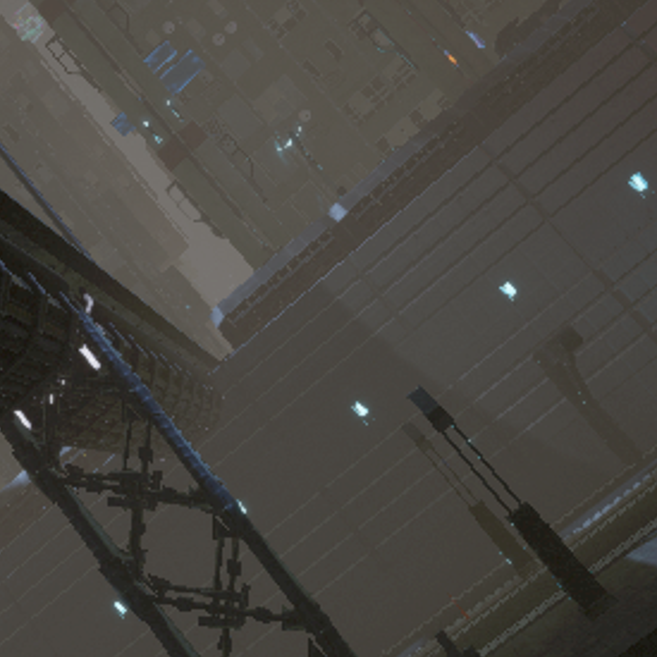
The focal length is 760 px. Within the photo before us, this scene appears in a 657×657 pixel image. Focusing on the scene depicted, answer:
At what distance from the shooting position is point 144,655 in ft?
86.2

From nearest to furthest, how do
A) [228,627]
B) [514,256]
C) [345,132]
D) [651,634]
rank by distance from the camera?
1. [651,634]
2. [228,627]
3. [514,256]
4. [345,132]

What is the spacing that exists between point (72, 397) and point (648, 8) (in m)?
24.4

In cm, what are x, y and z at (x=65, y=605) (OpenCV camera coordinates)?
(-1003, 1052, 2689)

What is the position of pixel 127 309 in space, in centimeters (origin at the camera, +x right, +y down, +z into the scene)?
(-519, -38, 1962)

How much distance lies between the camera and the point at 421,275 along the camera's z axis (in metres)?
28.6

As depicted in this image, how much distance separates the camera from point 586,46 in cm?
3047

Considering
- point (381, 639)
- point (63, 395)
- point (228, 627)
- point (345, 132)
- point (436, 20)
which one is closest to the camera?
point (228, 627)

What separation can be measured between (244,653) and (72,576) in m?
7.20

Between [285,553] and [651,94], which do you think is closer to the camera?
[285,553]

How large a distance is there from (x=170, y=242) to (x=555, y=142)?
133 ft

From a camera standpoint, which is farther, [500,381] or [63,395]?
[500,381]

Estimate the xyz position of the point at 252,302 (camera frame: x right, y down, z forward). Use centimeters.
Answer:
(-301, -79, 2960)

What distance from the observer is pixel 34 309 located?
13071mm

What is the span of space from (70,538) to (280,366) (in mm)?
10343

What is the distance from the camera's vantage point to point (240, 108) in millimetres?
41347

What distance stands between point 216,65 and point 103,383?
30134mm

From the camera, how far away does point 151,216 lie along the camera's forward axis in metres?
58.5

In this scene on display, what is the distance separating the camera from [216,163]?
34.8 metres

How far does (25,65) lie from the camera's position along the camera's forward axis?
55034 millimetres

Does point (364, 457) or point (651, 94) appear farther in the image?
point (651, 94)

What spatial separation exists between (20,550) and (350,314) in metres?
15.4

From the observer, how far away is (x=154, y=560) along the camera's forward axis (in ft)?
89.4
